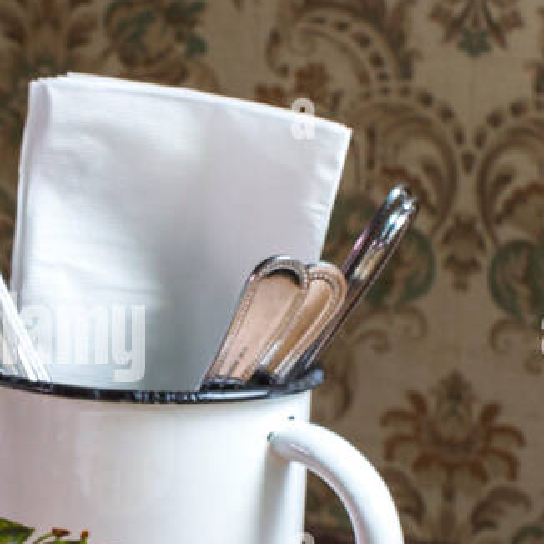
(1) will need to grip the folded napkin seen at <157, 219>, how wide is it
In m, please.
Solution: Best guess: 0.090 m.
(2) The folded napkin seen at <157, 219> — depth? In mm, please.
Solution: It's about 957 mm away.
